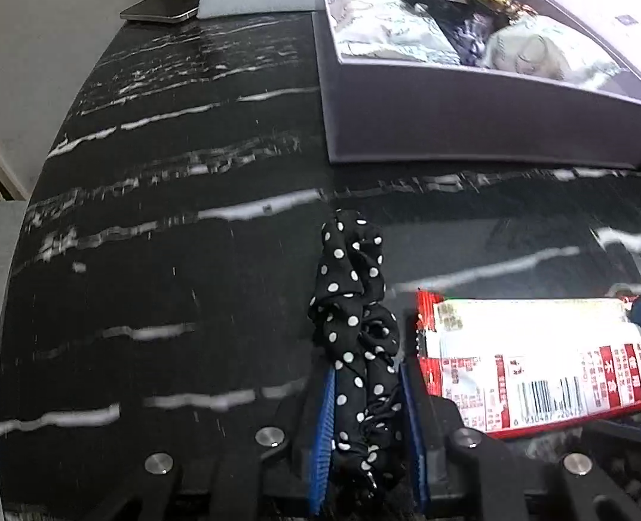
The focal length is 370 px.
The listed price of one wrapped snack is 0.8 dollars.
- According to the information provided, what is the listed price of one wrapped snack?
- The listed price of one wrapped snack is 0.8 dollars.
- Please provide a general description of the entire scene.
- A robotic or hand-held gripper with blue-lined jaws is positioned around a black fabric item with white polka dots on a dark, white-veined surface. A red and white packet with a barcode lies to the right, and an open dark box containing silvery wrapped items stands behind it. Part of a thin dark object and a light grey item are visible at the far edge of the surface.
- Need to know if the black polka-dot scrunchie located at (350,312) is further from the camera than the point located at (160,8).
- no
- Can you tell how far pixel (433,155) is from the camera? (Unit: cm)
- ~18.4 centimeters
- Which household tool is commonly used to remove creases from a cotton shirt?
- A clothes iron.
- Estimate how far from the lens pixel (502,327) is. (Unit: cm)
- ~12.7 centimeters
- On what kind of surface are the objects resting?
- The objects are resting on a black, marble-patterned surface with white veins.
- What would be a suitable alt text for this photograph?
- A gripper reaches for a spotted scrunchie beside a red and white packet and an open box.
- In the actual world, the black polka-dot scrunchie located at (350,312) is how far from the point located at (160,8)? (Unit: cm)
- ~43.7 centimeters
